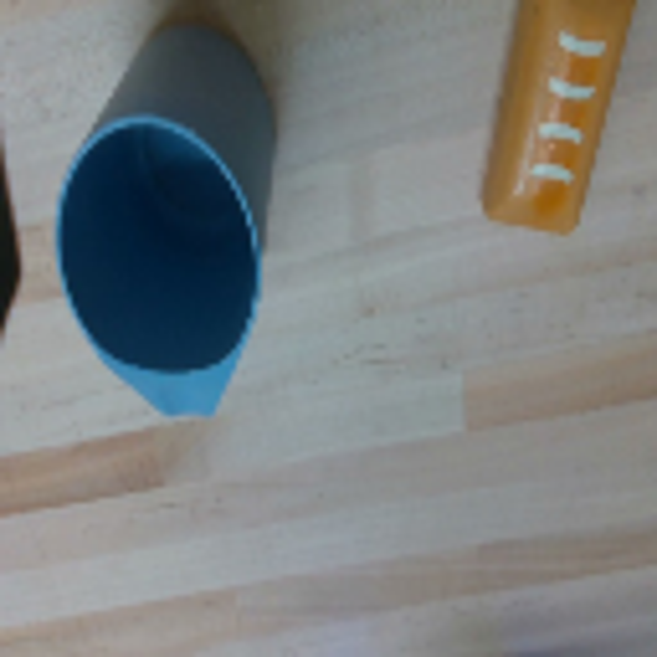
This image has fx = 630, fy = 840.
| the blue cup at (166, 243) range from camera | 32.9 cm. |
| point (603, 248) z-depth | 35.5 cm. |
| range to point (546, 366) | 38.2 cm. |
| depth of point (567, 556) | 43.6 cm. |
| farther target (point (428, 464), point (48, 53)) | Point (428, 464). |
